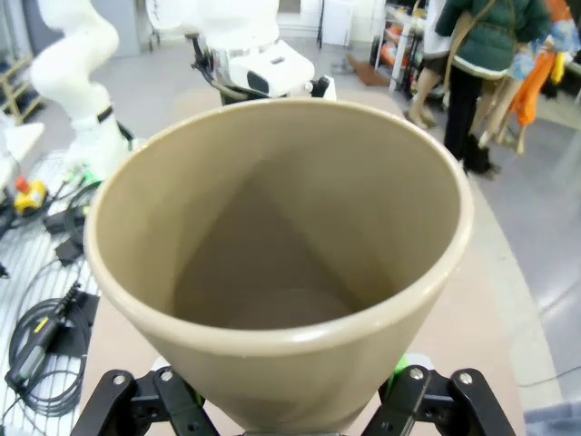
From this vantage point, how far off is the spot at pixel (500, 139), in m?
Approx. 2.28 meters
The spot at pixel (319, 40) — depth, in m?
Approx. 3.32 meters
depth from camera for the spot at pixel (417, 106)
In m, please.
Approx. 2.22 meters
The spot at pixel (63, 147): more than 1 meter from the lens or not?
Yes
Along the viewing direction, how far away is the spot at pixel (91, 104), in m?
Approx. 0.60 meters
What is the distance between the camera and the spot at pixel (164, 119), in m?
Approx. 2.12 meters
Depth of the spot at pixel (553, 182) from the viewer, in m?
Approx. 2.09 meters
Taking depth into account, what's the distance between the spot at pixel (319, 40) and the spot at pixel (164, 119), in m?
Approx. 2.18 meters
